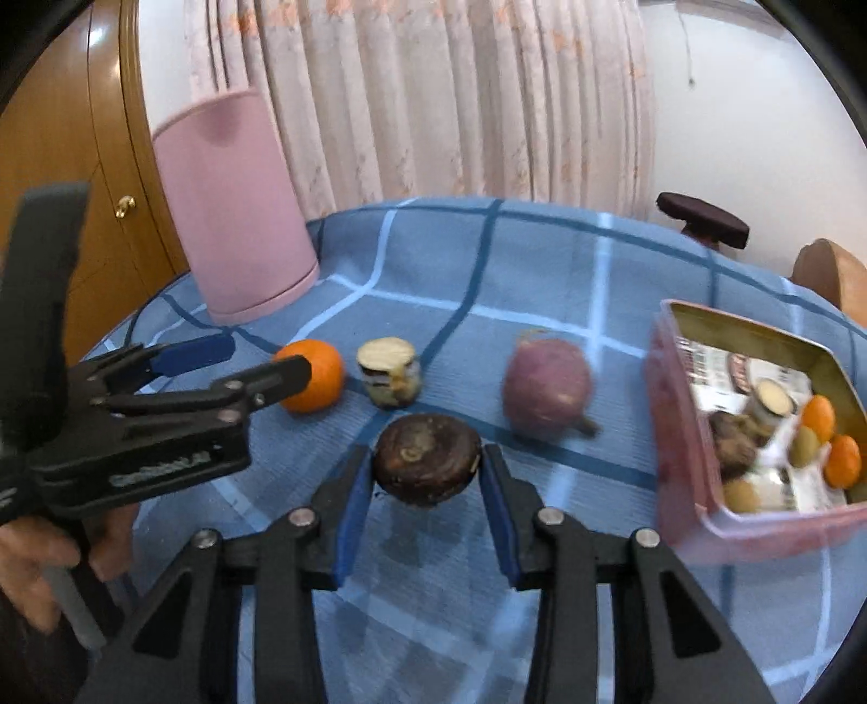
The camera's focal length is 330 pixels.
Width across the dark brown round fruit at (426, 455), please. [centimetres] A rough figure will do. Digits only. 3
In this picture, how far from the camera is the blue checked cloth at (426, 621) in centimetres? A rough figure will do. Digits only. 10
